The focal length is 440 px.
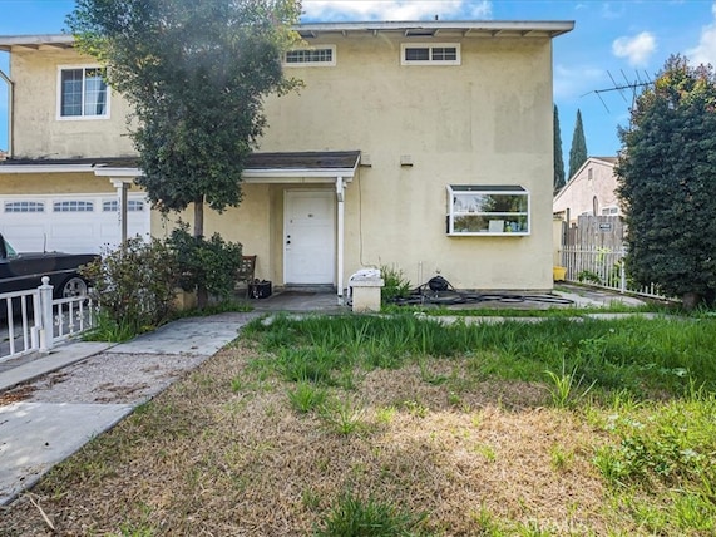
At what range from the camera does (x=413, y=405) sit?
3.38m

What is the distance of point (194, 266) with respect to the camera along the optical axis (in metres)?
7.34

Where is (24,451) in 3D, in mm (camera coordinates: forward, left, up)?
(2812, 2107, -1153)

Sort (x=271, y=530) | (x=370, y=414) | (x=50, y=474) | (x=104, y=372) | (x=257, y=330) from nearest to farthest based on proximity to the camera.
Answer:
(x=271, y=530) < (x=50, y=474) < (x=370, y=414) < (x=104, y=372) < (x=257, y=330)

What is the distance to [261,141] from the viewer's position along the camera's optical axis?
10.6 meters

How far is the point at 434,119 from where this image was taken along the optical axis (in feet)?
33.5

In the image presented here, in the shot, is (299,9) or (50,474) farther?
(299,9)

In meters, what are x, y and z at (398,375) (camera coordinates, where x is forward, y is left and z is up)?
(4.10, -0.37, -0.99)

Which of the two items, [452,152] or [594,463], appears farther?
[452,152]

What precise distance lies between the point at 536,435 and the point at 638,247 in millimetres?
5948

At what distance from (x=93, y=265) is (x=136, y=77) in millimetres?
3358

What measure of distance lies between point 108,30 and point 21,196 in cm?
630

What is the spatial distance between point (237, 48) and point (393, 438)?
6739 millimetres

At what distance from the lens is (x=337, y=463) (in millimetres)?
2581

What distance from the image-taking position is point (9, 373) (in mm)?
4400

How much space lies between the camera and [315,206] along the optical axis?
10.8 metres

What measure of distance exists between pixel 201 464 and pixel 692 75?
870 centimetres

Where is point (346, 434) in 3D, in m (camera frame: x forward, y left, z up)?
(2.92, 0.07, -1.10)

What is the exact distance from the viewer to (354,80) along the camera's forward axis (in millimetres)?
10298

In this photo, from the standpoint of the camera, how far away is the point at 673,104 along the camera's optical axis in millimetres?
6972

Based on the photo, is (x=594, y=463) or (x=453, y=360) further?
(x=453, y=360)

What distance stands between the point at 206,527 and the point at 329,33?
10119 mm

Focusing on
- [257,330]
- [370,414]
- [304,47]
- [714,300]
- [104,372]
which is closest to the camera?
[370,414]
